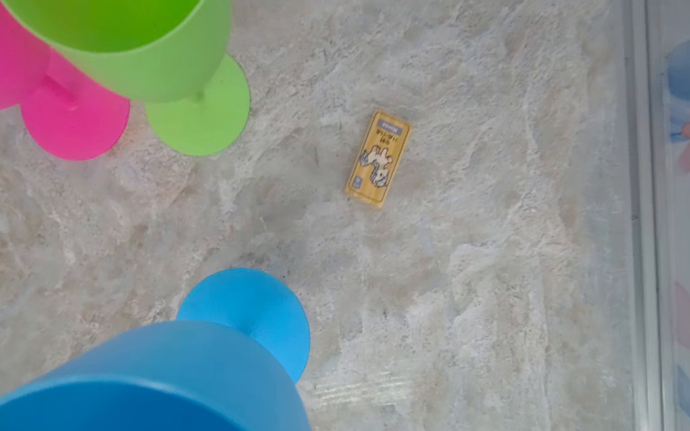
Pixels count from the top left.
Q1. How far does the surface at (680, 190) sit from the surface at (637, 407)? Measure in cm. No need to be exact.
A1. 18

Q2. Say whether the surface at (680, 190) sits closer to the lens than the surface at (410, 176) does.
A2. no

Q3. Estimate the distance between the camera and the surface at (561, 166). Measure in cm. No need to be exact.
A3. 35

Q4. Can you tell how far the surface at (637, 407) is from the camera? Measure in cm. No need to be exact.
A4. 35

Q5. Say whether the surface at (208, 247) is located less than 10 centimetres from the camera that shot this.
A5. no

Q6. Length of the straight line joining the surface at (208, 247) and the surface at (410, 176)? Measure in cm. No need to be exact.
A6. 16

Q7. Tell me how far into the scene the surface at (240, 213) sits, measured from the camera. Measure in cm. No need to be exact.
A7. 32

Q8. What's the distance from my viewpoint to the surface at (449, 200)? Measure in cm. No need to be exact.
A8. 34

